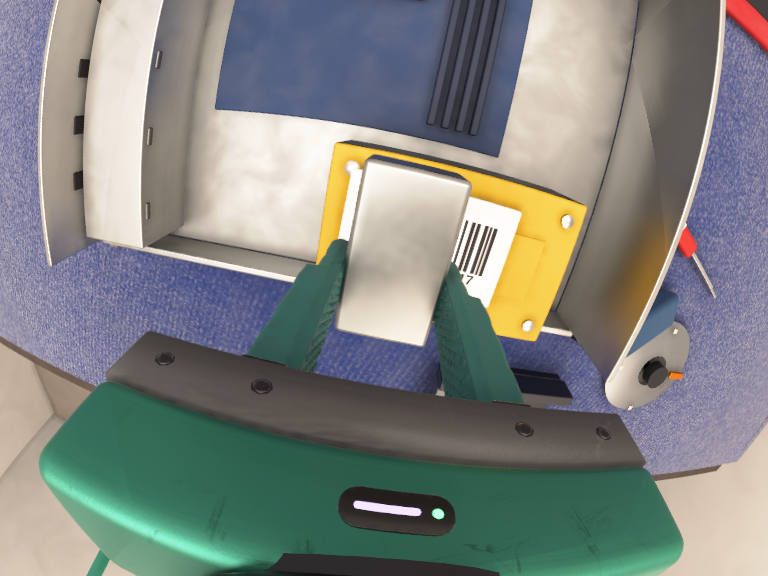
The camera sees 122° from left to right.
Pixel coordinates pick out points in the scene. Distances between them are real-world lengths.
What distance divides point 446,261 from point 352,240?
4.5 cm

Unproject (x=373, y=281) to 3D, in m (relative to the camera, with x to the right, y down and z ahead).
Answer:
(-0.005, -0.003, 0.174)

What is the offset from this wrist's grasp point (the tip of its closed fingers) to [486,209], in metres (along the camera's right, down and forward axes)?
(0.076, -0.051, 0.064)

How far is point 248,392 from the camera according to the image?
0.223 ft

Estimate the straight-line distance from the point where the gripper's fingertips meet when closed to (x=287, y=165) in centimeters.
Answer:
21.3

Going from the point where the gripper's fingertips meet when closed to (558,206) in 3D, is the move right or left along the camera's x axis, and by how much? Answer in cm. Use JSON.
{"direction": "right", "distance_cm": 14.2}

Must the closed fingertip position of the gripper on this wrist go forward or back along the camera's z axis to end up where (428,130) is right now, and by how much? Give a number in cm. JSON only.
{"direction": "forward", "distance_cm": 11.5}

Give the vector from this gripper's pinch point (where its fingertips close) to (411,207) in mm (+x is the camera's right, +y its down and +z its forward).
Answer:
(8, -25, -50)

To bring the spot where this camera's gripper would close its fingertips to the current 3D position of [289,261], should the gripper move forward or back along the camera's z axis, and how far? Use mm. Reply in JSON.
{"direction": "forward", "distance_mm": 179}

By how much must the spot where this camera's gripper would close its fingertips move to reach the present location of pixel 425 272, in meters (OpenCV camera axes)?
(0.015, 0.004, -0.037)

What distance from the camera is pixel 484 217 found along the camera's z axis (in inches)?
10.82

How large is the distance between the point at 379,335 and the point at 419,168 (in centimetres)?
8.7

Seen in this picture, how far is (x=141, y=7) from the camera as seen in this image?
0.668ft

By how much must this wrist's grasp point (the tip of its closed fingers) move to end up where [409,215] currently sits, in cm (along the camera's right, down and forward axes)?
(0.7, -2.1, -4.9)

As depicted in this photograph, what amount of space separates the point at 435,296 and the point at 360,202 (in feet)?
0.192

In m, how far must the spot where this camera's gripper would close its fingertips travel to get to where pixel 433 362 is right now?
0.286

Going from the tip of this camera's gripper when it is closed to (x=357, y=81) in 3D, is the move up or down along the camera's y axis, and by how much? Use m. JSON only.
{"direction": "up", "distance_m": 0.187}

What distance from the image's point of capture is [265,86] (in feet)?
1.011

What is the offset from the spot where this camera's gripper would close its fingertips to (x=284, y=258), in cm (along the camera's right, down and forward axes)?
(-11.6, -2.2, 18.3)

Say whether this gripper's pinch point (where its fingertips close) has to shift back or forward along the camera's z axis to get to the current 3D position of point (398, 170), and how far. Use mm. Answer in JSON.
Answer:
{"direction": "back", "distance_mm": 57}
